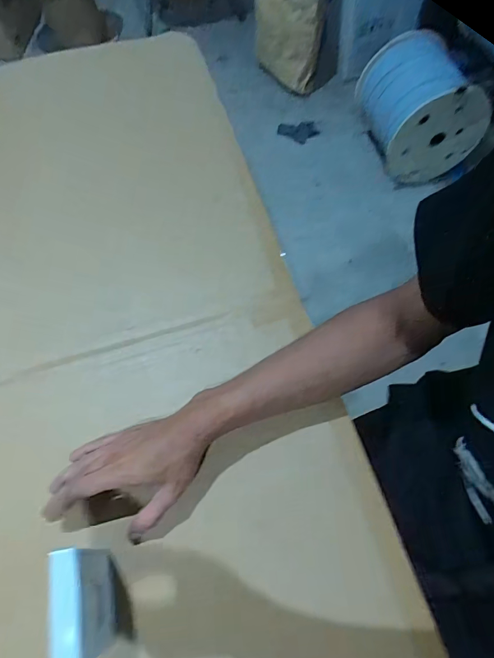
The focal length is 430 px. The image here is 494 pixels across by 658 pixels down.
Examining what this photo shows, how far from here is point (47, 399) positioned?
0.509 metres

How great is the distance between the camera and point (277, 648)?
0.376 metres

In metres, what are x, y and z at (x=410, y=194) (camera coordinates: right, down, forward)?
(0.606, -0.498, 1.602)

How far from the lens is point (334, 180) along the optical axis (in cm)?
159.3

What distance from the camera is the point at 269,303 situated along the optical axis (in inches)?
21.11

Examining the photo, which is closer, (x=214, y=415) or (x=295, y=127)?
(x=214, y=415)

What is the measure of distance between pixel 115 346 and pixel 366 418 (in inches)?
13.28

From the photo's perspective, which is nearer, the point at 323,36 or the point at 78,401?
the point at 78,401

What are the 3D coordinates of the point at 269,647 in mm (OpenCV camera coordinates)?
(20, 289, 377)

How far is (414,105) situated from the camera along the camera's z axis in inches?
53.48

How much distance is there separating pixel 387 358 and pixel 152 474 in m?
0.258

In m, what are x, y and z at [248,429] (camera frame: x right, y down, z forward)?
(0.001, 0.108, 0.454)

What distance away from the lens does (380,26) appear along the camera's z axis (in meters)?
1.765

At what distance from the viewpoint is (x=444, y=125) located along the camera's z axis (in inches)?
56.36

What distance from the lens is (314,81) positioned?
192.5 centimetres

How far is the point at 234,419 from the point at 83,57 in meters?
0.742

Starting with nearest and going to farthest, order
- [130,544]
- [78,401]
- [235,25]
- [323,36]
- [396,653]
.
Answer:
[396,653] → [130,544] → [78,401] → [323,36] → [235,25]

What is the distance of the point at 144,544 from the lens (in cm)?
41.5

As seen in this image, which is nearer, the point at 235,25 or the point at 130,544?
the point at 130,544

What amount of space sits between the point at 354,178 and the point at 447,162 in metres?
0.346

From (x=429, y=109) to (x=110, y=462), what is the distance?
142.1 centimetres

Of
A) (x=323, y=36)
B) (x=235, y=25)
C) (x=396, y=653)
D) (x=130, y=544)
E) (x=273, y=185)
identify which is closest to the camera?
(x=396, y=653)

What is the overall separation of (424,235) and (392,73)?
4.564ft
